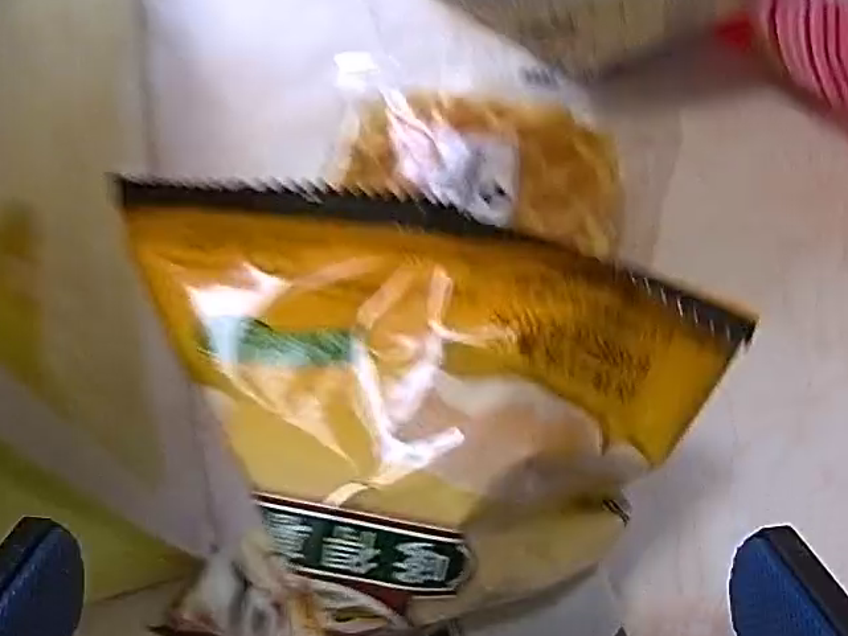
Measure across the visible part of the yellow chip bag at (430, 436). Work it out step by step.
Real span ≈ 7.7 cm
Edge pixels: (424, 633), (439, 203)
Span in the image = √((439 − 424)² + (633 − 203)²) = 430 px
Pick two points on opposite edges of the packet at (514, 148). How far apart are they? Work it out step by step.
Real span ≈ 8.6 cm
Edge pixels: (350, 104), (619, 177)
Span in the image = √((619 − 350)² + (177 − 104)²) = 279 px
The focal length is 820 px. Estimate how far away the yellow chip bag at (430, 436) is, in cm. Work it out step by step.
Depth = focal length × real span / span in the image = 820 × 7.7 / 430 = 14.7 cm
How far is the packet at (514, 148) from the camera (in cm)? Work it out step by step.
Depth = focal length × real span / span in the image = 820 × 8.6 / 279 = 25.3 cm
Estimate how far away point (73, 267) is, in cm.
16.6
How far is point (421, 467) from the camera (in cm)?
13.1
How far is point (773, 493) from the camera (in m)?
0.203
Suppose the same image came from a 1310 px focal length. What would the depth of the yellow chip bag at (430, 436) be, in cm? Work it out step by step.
Depth = focal length × real span / span in the image = 1310 × 7.7 / 430 = 23.5 cm
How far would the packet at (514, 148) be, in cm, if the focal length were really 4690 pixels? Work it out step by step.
Depth = focal length × real span / span in the image = 4690 × 8.6 / 279 = 144.6 cm
